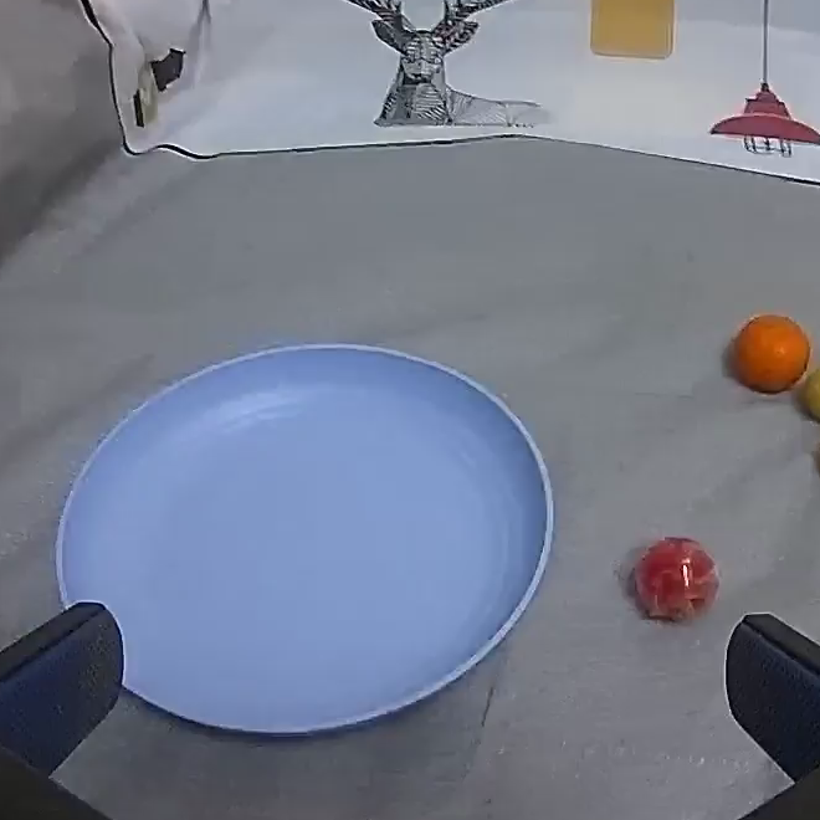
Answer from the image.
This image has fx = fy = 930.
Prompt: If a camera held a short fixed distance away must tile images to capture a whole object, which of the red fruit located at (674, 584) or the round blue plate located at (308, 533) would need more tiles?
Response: the round blue plate

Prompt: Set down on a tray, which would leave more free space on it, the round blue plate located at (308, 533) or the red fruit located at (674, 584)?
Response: the red fruit

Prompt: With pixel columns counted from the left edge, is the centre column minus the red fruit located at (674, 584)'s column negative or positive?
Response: negative

